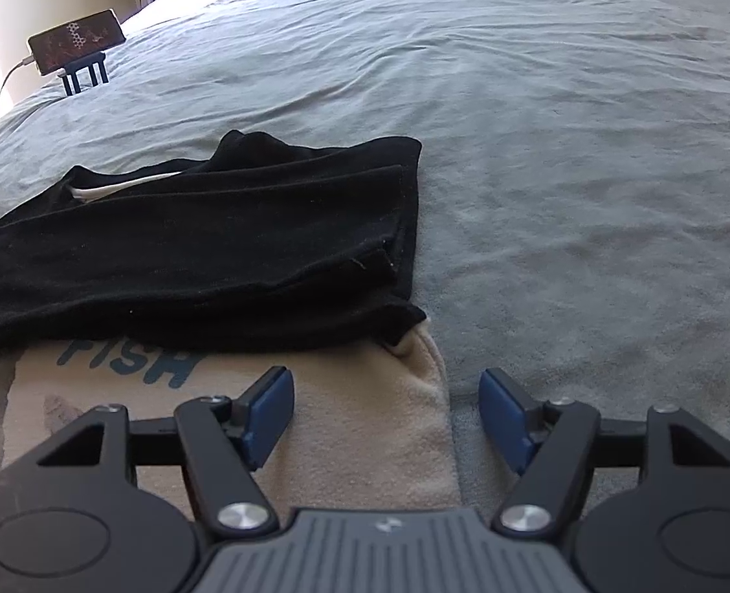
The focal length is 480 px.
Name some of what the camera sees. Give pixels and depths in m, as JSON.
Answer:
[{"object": "cream cloth", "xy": [353, 454], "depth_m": 0.148}, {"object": "grey bedsheet", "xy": [608, 156], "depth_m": 0.256}, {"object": "black garment", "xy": [172, 253], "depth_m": 0.231}]

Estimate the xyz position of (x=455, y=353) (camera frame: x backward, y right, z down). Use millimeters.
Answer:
(-174, 33, 21)

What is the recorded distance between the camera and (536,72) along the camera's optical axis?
0.36m

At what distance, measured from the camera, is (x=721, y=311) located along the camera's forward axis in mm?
162

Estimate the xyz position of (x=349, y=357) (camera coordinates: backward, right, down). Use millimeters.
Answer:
(-178, -6, 23)

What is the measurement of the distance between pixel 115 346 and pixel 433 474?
152mm

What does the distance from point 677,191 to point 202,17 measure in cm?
95.4

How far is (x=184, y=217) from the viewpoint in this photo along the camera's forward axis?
0.26 m

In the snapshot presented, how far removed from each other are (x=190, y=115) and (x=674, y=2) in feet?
2.60

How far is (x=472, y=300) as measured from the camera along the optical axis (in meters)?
0.19

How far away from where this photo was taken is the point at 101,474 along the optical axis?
0.06 metres

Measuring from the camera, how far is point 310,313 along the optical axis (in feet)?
0.61

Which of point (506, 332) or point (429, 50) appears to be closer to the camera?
point (506, 332)

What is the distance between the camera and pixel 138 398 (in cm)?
17.7

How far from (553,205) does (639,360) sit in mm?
103

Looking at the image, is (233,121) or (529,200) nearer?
(529,200)

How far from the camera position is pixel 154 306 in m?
0.20

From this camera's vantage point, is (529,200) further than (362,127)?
No
